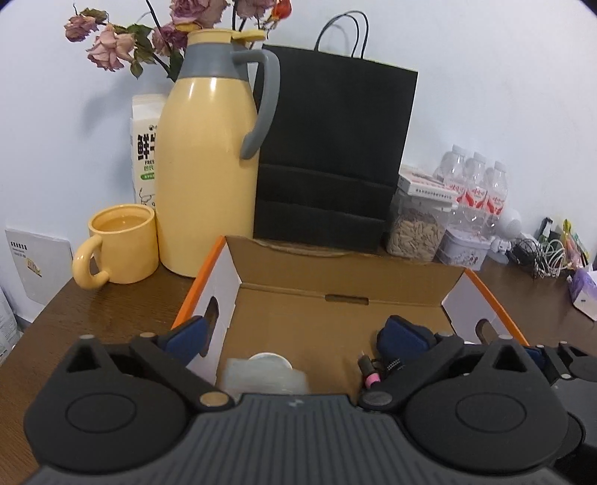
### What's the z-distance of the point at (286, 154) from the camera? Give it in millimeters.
The camera is 429 millimeters from the point at (286, 154).

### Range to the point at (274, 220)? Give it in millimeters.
Roughly 474 millimeters from the viewpoint.

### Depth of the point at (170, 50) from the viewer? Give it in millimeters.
Approximately 331 millimeters.

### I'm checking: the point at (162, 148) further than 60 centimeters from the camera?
nope

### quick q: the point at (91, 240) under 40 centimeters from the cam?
yep

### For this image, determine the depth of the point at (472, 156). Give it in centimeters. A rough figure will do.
Roughly 51 centimeters.

